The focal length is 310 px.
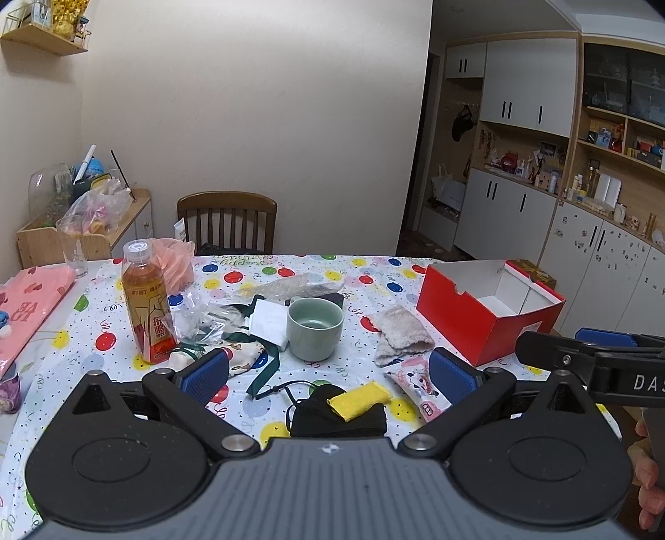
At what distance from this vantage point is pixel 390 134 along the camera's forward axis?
1.446 metres

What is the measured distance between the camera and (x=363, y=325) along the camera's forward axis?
1.984ft

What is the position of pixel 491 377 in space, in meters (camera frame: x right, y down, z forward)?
(0.053, 0.033, 0.089)

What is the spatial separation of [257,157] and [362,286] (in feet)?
2.927

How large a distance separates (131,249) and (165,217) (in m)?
1.067

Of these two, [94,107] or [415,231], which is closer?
[94,107]

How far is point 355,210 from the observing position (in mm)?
1591

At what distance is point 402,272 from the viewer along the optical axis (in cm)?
84.0

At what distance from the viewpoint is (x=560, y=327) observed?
1.801 m

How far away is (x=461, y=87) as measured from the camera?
2.782 m

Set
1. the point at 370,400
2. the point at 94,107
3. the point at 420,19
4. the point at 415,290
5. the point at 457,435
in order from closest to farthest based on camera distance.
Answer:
the point at 457,435 < the point at 370,400 < the point at 415,290 < the point at 94,107 < the point at 420,19

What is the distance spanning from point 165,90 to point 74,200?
0.612m

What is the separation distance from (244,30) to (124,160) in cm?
77.4

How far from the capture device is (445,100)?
2872 millimetres

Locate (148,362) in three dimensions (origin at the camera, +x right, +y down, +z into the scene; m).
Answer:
(-0.288, 0.135, 0.421)

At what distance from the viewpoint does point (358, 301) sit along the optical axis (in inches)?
26.80

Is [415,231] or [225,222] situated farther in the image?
[415,231]

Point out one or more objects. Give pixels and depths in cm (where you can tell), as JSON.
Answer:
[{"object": "green ceramic cup", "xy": [315, 328]}, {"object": "balloon-print table", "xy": [374, 273], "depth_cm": 80.9}, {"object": "balloon-print cloth", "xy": [290, 270]}, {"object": "wooden chair", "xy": [227, 222], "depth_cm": 138.7}, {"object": "yellow sponge", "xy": [358, 400], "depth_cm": 40.4}, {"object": "tea bottle", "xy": [145, 305], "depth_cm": 38.4}]
